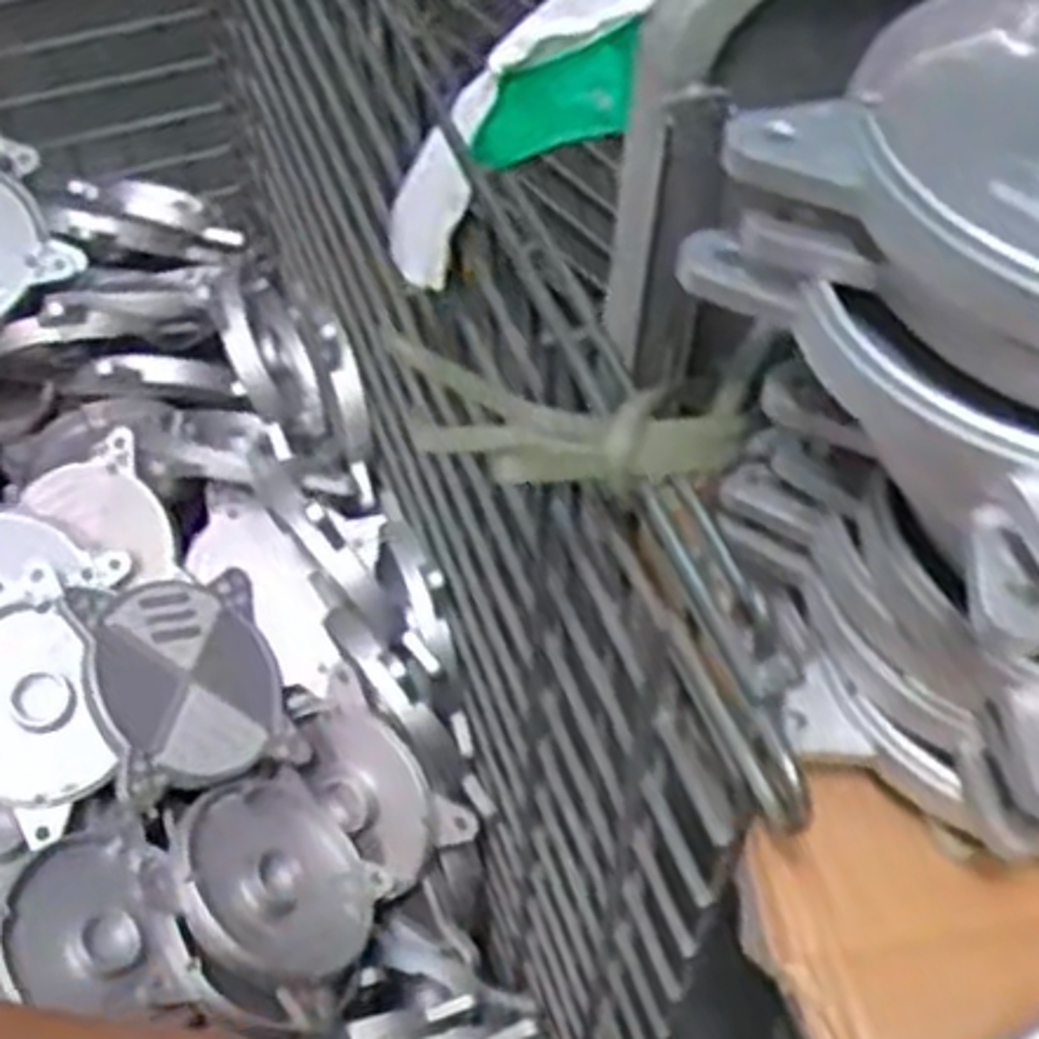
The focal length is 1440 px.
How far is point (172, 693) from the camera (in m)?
0.938
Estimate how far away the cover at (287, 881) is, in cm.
91.5
